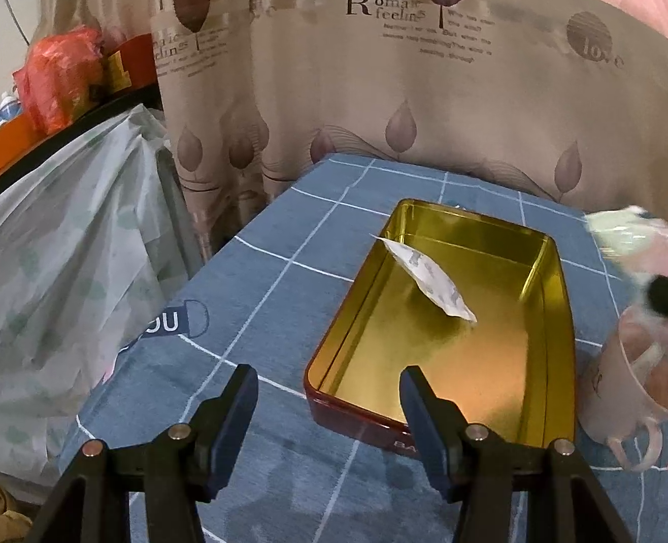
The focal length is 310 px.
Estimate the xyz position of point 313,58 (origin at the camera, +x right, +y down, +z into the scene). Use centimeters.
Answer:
(-3.1, -35.5, 43.0)

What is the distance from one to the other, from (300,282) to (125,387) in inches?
7.66

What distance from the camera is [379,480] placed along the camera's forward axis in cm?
16.5

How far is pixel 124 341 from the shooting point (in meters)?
0.55

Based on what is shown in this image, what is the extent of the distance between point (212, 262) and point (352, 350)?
177 mm

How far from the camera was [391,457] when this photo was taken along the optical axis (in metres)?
0.18

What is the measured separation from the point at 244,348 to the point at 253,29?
455 mm

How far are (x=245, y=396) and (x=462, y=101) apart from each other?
19.03 inches

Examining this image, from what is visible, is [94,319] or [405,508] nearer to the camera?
[405,508]

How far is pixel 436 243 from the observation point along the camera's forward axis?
1.110 ft

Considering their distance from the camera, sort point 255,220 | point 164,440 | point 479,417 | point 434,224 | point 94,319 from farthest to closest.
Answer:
point 94,319
point 255,220
point 434,224
point 479,417
point 164,440

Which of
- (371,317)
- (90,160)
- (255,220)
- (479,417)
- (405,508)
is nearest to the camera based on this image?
(405,508)

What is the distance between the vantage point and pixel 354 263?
1.061ft

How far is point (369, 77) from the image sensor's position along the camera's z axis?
43.0cm

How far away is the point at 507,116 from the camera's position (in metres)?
0.38

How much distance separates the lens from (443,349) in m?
0.24

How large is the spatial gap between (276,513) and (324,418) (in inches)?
2.87

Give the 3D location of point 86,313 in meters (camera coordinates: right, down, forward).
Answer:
(-0.524, 0.082, 0.502)

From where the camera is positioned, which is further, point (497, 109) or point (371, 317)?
point (497, 109)

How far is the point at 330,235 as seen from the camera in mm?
358

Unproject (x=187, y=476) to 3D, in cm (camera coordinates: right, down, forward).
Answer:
(-3.6, 4.9, 5.7)

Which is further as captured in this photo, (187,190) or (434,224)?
(187,190)

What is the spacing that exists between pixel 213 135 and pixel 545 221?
59.8cm
